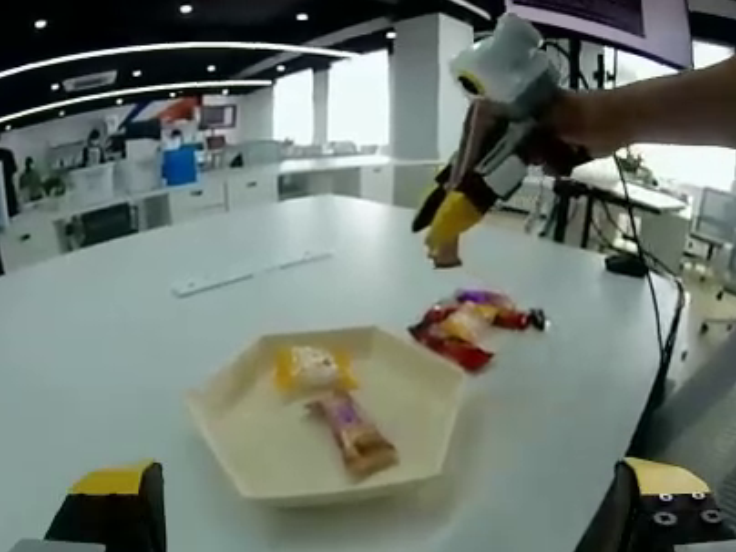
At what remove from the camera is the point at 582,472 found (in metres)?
0.226

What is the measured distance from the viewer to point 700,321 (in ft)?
6.264

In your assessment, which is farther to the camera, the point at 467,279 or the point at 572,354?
the point at 467,279

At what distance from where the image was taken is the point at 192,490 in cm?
22.0

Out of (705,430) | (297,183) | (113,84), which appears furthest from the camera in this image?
(113,84)

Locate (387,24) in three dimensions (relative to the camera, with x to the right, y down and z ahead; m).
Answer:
(0.213, -3.396, 4.388)

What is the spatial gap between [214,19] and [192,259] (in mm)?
4899

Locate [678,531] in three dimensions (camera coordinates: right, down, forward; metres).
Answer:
(0.069, 0.056, 0.050)

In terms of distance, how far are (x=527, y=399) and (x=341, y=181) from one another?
3.390 m

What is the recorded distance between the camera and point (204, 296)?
546mm

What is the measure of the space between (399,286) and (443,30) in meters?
4.469

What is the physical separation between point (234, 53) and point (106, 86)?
2340 millimetres

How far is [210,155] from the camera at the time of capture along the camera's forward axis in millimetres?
4457

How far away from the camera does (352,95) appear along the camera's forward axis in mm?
5469

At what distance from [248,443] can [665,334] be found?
0.532 meters

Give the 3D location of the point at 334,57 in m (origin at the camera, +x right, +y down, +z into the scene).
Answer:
(-0.568, -3.488, 5.422)

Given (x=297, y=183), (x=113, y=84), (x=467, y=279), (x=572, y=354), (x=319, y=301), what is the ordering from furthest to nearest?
(x=113, y=84), (x=297, y=183), (x=467, y=279), (x=319, y=301), (x=572, y=354)

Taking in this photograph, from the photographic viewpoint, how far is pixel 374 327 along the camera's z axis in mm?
378

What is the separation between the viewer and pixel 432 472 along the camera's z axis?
0.207 metres

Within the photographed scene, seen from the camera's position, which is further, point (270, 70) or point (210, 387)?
point (270, 70)

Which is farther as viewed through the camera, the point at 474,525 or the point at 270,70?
the point at 270,70

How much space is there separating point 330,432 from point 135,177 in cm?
248.3

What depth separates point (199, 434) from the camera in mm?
276
